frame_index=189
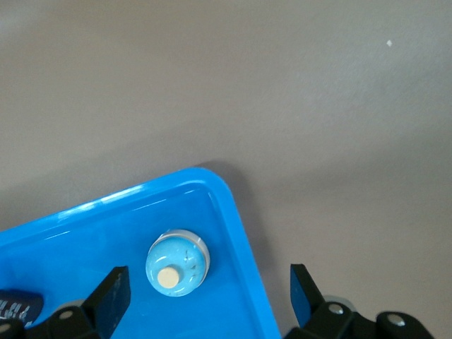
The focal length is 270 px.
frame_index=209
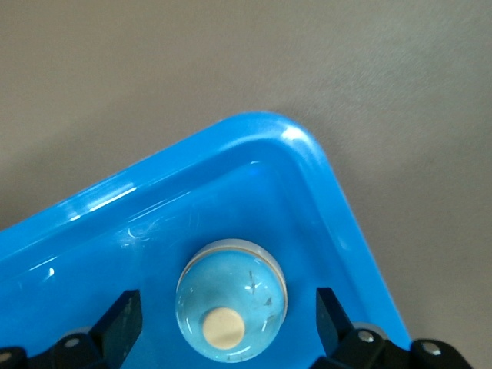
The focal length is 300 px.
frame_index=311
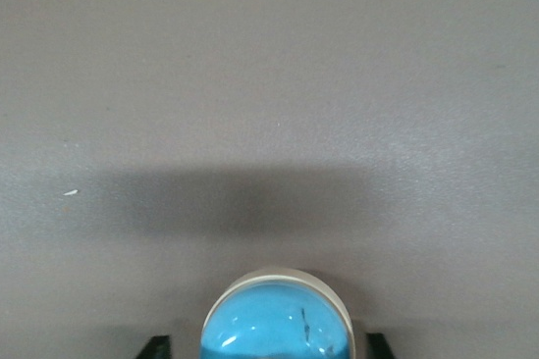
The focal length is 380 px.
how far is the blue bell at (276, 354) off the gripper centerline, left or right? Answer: right 0.5 cm
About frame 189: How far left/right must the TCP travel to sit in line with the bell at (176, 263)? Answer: left 3.7 cm
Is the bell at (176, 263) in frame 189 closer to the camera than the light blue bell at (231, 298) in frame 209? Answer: no
